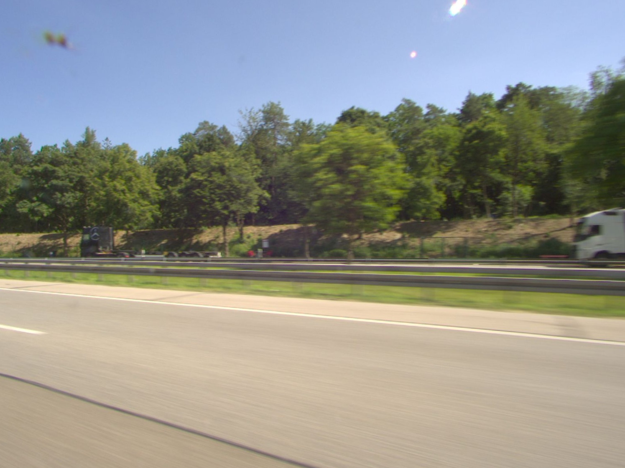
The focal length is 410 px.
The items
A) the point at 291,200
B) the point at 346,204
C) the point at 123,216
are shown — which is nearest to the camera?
the point at 346,204

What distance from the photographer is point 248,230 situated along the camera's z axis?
5631 centimetres

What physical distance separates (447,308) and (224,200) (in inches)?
1460

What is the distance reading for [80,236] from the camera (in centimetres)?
6009

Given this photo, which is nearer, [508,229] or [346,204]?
[346,204]

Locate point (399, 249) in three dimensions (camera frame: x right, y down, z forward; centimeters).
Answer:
(946, 159, 4605)

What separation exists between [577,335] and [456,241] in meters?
40.2

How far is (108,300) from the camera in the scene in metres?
11.2

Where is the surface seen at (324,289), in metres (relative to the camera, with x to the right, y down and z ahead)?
(0.42, 1.98, 15.08)

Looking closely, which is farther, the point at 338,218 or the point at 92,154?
the point at 92,154

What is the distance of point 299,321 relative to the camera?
8.27 meters

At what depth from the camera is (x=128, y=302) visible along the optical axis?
1087 centimetres

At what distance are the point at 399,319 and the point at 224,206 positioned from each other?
38326 millimetres

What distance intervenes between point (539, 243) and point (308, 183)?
31.4 meters

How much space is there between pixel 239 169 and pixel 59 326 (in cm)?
4125

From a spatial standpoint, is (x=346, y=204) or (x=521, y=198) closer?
(x=346, y=204)

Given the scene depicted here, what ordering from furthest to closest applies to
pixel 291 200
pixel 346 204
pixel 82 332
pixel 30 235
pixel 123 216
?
pixel 30 235 → pixel 123 216 → pixel 291 200 → pixel 346 204 → pixel 82 332

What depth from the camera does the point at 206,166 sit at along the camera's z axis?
45.7 meters

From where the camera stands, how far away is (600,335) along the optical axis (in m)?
7.29

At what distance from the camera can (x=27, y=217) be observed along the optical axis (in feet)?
153

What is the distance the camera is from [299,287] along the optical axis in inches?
514

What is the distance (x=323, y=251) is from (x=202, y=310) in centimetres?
3863

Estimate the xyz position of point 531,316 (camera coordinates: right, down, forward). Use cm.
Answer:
(472, 172, 927)
